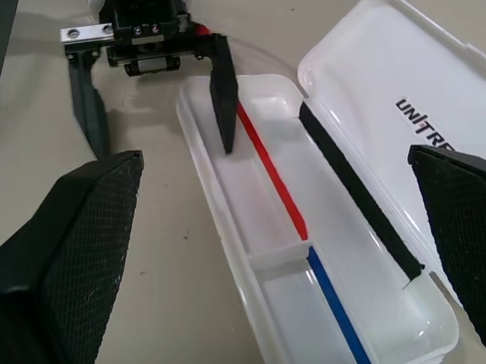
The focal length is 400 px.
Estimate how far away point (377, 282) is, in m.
0.201
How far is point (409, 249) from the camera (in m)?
0.206
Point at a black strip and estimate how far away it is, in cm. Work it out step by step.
Position in the image: (334, 156)
Edge pixels: (300, 111), (418, 276)
Size in the image = sqrt((418 - 300)**2 + (276 - 111)**2) = 203 px
Physical size ~ 13.1 cm
Distance from the camera = focal length * physical size / size in the image = 400 * 13.1 / 203 = 25.8 cm
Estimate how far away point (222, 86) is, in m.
0.251
